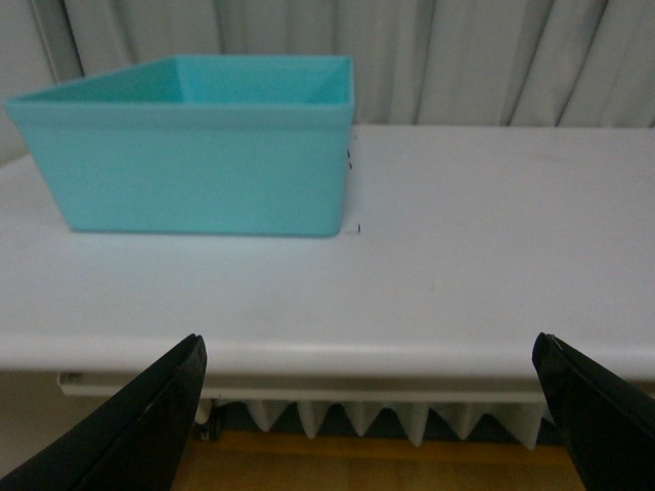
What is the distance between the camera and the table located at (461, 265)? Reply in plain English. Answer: 34.0 centimetres, roughly.
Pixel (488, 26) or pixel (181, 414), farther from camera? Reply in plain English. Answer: My answer is pixel (488, 26).
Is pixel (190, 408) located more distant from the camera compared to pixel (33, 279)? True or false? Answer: False
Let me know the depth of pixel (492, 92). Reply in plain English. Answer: Looks like 59.8 centimetres.
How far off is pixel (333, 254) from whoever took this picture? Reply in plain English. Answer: Roughly 34.8 centimetres from the viewpoint.
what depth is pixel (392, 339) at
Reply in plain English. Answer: Pixel (392, 339) sits about 26.7 centimetres away.
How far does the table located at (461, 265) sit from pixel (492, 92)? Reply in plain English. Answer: My estimate is 38.1 centimetres.
